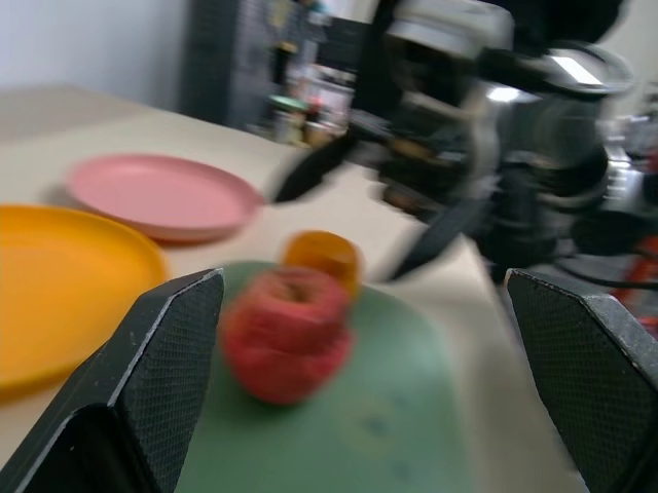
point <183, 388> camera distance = 75 millimeters
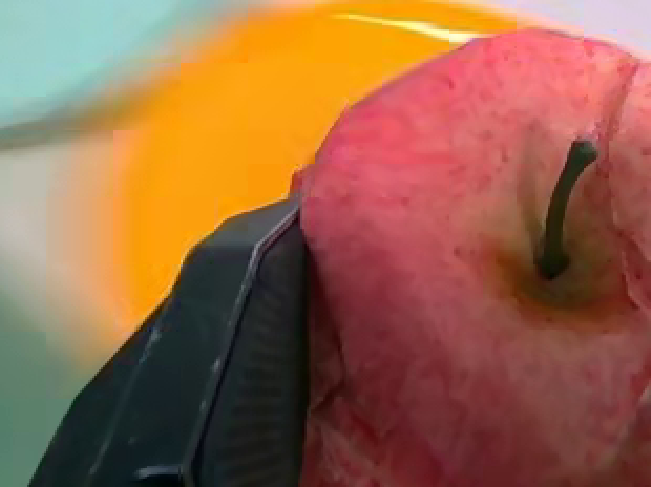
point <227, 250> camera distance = 78 millimeters
